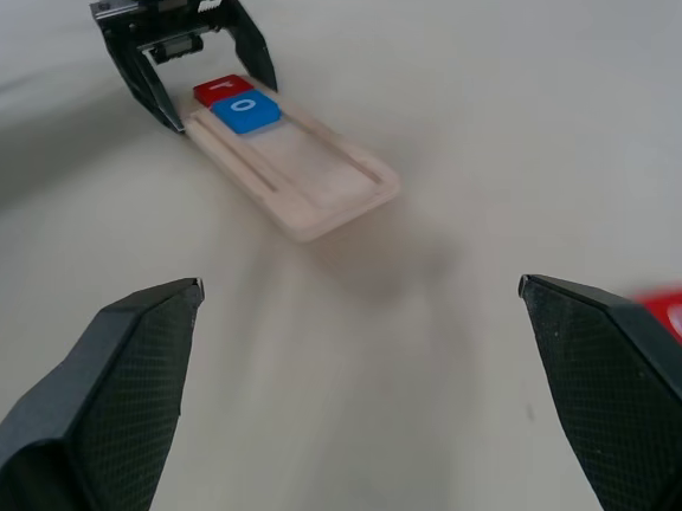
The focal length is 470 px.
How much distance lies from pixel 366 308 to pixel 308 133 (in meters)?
0.127

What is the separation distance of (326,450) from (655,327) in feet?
0.393

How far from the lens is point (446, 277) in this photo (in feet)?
0.692

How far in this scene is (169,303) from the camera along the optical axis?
8.4 centimetres

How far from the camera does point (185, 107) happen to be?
31.4cm

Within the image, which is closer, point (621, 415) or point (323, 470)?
point (621, 415)

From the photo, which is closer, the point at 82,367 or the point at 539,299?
the point at 82,367

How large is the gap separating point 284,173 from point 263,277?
0.064 metres

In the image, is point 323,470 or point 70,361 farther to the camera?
point 323,470

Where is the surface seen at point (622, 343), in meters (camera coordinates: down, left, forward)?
(0.013, -0.042, 0.068)

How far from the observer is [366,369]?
0.598 ft

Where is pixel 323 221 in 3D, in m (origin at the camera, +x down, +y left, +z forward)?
(-0.016, 0.008, 0.228)

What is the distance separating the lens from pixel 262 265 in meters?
0.224

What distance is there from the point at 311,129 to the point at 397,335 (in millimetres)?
143

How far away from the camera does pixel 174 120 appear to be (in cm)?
29.3

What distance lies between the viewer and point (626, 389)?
0.220ft

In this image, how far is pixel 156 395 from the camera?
76mm

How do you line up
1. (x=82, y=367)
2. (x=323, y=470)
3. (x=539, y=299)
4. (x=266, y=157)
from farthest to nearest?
(x=266, y=157), (x=323, y=470), (x=539, y=299), (x=82, y=367)

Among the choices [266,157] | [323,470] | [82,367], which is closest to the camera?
[82,367]

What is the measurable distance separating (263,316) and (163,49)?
8.47 inches

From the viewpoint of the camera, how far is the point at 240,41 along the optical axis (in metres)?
0.329

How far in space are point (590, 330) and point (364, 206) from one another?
16.7cm

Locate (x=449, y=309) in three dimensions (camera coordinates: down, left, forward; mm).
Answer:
(23, -46, 198)
